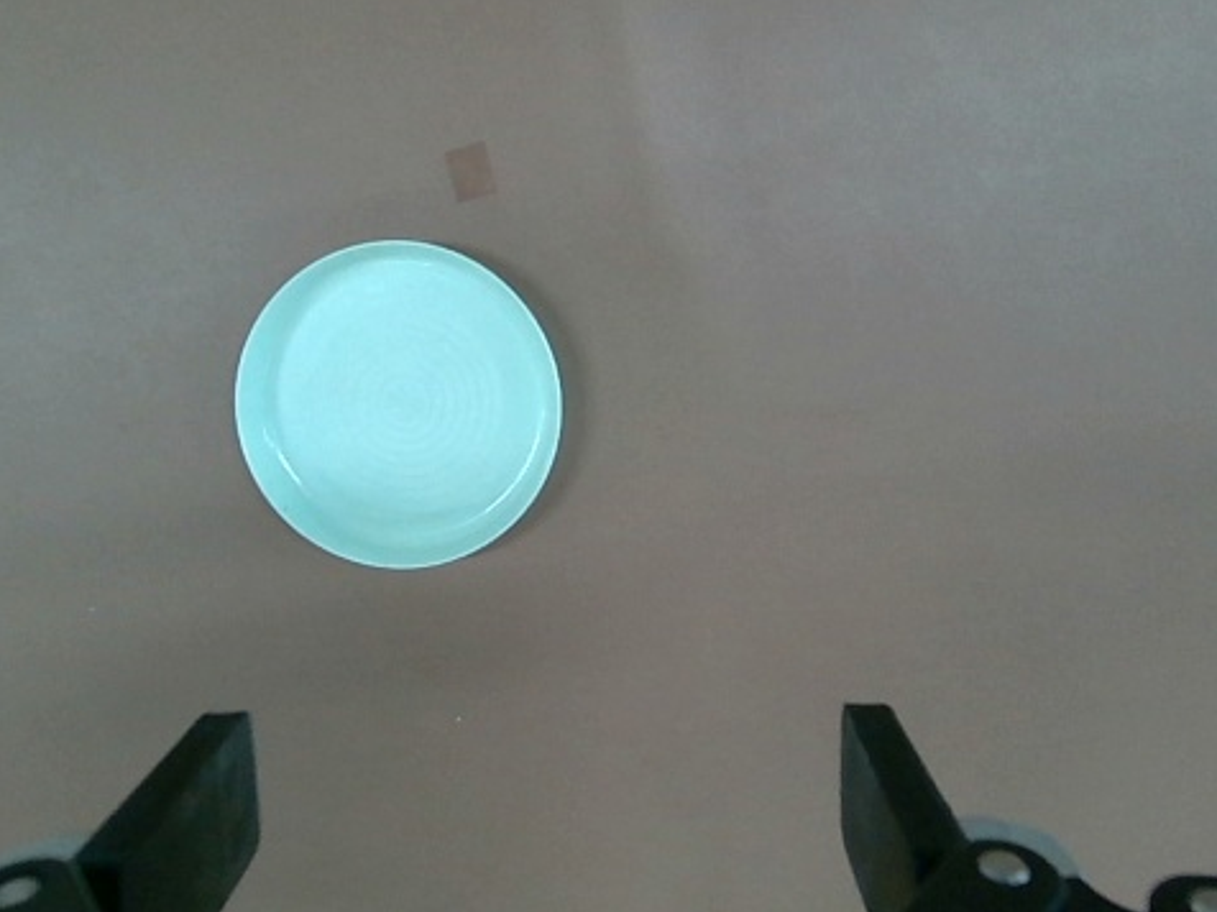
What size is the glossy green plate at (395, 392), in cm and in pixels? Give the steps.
True size ≈ 18.6 cm
Edge pixels: (398, 241), (398, 568)
Size in pixels = 568 - 241 = 327 px
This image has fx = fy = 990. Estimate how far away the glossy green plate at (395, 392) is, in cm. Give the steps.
Depth = focal length × true size / size in pixels = 990 × 18.6 / 327 = 56.3 cm
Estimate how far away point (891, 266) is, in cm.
55.0
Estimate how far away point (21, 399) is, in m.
0.578
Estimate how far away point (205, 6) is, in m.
0.558
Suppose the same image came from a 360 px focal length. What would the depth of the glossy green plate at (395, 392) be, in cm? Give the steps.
Depth = focal length × true size / size in pixels = 360 × 18.6 / 327 = 20.5 cm
